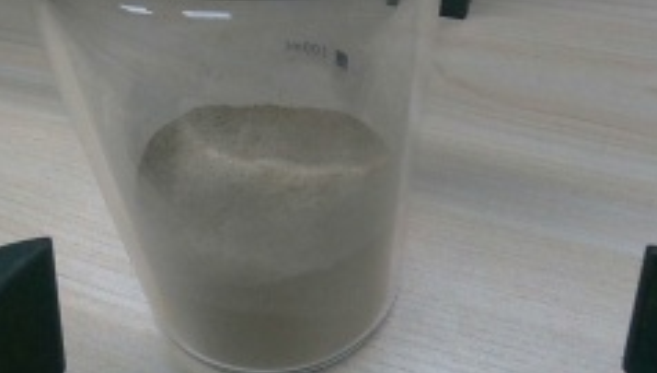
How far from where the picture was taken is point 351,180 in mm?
96

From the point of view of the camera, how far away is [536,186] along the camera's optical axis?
0.175 metres

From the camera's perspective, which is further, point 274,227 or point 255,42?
point 274,227

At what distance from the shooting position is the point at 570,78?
0.211 meters

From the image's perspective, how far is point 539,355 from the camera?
0.136 metres

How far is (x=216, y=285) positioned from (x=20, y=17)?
194mm

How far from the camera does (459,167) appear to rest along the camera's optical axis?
180 millimetres

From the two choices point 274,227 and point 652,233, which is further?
point 652,233

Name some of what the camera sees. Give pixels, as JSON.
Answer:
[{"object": "glass", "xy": [351, 338]}]

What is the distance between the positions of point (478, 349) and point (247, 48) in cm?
9.5

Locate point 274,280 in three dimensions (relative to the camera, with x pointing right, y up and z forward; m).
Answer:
(-0.010, -0.017, 0.106)

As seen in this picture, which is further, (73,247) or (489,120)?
(489,120)

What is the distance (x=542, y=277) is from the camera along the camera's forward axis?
152 millimetres

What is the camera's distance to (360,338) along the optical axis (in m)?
0.134

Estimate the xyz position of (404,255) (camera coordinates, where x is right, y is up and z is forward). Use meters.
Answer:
(0.019, -0.018, 0.156)

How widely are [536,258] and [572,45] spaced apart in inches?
4.08

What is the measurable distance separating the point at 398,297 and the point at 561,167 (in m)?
0.068

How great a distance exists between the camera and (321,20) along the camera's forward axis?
74 mm
